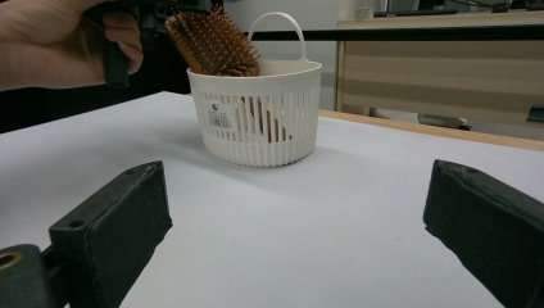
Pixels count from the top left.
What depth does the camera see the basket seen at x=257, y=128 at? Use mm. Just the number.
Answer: 286
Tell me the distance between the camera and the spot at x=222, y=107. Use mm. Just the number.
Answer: 287
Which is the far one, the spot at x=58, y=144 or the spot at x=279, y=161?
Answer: spot at x=58, y=144
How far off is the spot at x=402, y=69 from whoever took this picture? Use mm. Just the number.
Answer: 1288
